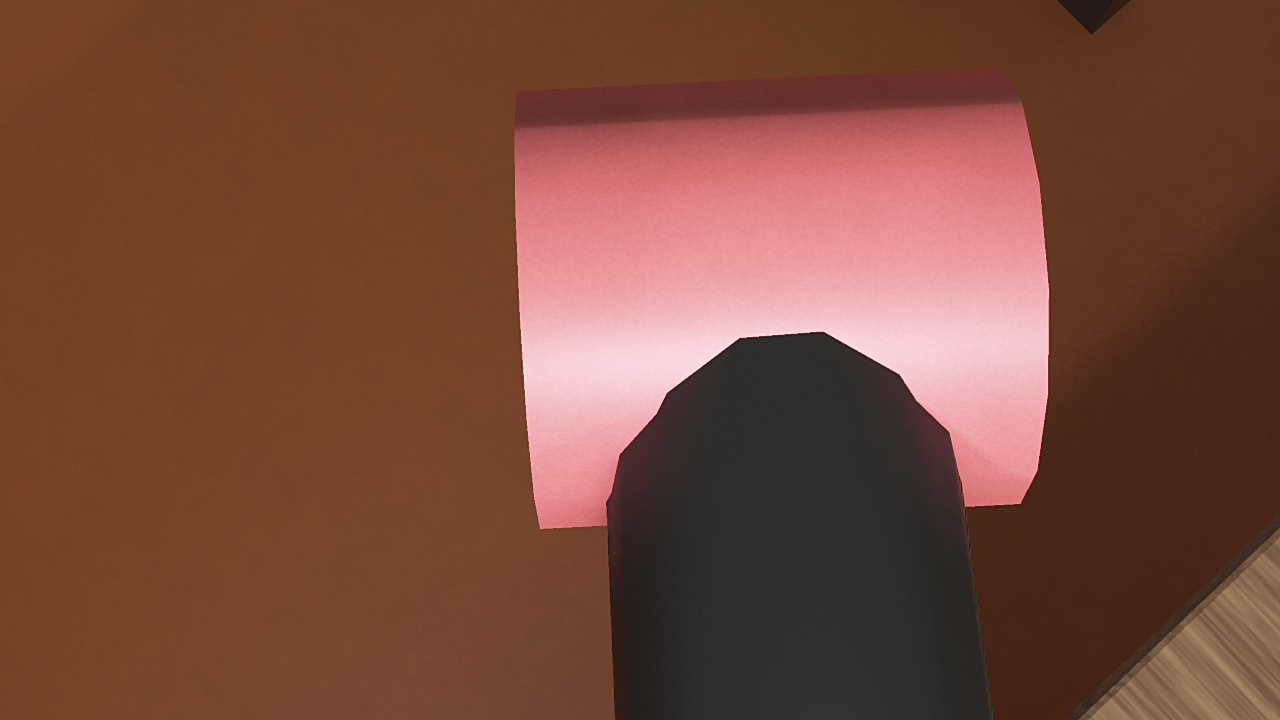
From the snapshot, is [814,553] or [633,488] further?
[633,488]

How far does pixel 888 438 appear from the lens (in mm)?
307

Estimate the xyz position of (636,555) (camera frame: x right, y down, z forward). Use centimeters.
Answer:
(-0.1, 3.0, 30.9)

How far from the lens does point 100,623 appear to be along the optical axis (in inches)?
61.21

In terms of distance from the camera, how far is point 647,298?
12.23 inches

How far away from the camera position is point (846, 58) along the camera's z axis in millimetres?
1638

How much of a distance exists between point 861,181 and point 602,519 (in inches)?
2.86

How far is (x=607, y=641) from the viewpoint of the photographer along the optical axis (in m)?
1.552

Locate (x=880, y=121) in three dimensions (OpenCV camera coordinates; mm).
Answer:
(39, -38, 322)

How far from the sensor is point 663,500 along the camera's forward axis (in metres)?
0.307

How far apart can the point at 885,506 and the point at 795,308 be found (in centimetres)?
3.4

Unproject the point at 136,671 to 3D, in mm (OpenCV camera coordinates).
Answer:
(-389, 241, 1548)

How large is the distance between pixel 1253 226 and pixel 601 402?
54.92 inches

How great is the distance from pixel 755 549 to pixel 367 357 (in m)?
1.320

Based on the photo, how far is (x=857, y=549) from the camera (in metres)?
0.295

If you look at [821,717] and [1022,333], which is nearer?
[821,717]

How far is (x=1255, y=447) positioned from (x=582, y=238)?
4.470 feet

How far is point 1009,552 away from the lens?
1.564m

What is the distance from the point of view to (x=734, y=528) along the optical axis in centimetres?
29.8

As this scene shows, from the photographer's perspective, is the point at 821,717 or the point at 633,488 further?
the point at 633,488
